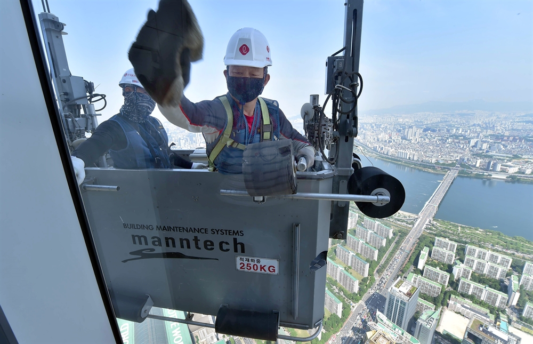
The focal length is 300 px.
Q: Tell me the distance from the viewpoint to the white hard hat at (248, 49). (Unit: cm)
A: 138.2 cm
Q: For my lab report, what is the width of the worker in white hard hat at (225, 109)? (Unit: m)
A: 0.580 m
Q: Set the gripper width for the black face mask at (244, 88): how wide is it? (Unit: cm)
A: 17.1 cm
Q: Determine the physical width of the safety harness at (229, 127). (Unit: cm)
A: 39.3 cm
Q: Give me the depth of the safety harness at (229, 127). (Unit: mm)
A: 1496 mm
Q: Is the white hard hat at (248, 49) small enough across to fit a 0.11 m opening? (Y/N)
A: N
